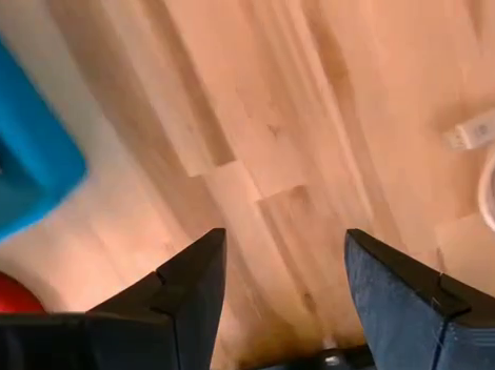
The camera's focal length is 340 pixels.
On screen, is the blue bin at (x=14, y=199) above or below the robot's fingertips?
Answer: above
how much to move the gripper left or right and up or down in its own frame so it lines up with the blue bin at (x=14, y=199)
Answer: left: 23.5 centimeters; down: 5.7 centimeters
